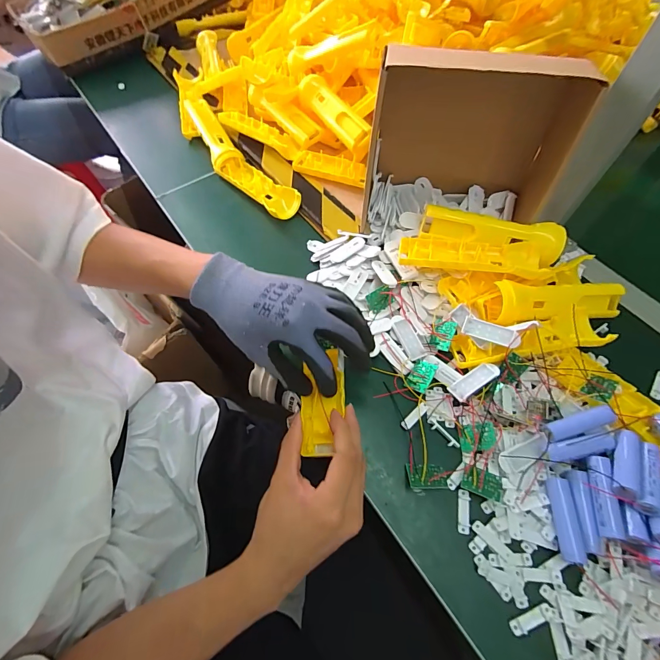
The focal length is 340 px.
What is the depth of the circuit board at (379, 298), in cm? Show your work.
Endpoints: (367, 308), (392, 291)
Real size ~ 3.7 cm
Size in pixels = sqrt((392 - 367)**2 + (308 - 291)**2) = 30 px
Distance from the camera = focal length * real size / size in pixels = 340 * 3.7 / 30 = 41.9 cm
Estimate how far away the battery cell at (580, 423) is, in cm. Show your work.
Endpoints: (547, 435), (615, 413)
Real size ~ 6.9 cm
Size in pixels = sqrt((615 - 547)**2 + (435 - 413)**2) = 71 px
Distance from the camera = focal length * real size / size in pixels = 340 * 6.9 / 71 = 33.0 cm
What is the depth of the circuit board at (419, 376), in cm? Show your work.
Endpoints: (429, 362), (412, 390)
Real size ~ 3.6 cm
Size in pixels = sqrt((429 - 412)**2 + (390 - 362)**2) = 33 px
Distance from the camera = focal length * real size / size in pixels = 340 * 3.6 / 33 = 37.1 cm
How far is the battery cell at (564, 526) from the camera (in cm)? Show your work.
Endpoints: (555, 476), (575, 564)
Real size ~ 8.0 cm
Size in pixels = sqrt((575 - 555)**2 + (564 - 476)**2) = 90 px
Distance from the camera = focal length * real size / size in pixels = 340 * 8.0 / 90 = 30.2 cm
